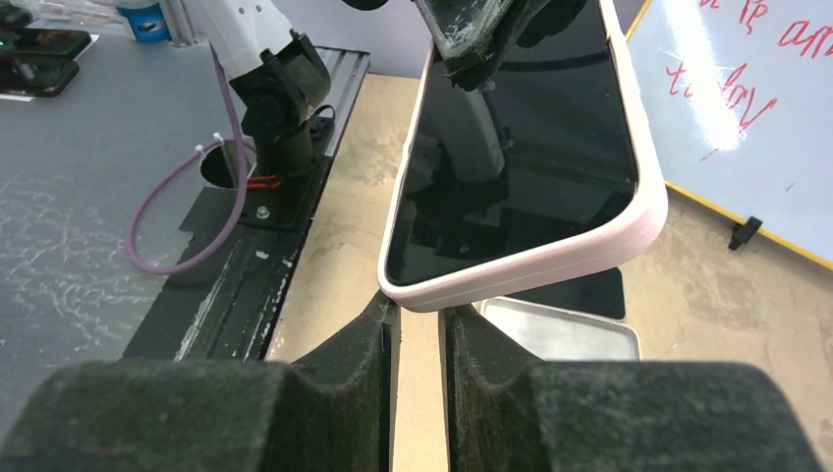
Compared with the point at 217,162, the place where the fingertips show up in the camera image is lower.
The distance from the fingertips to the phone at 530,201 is 2.5 in.
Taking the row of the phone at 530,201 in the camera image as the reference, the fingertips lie below it.
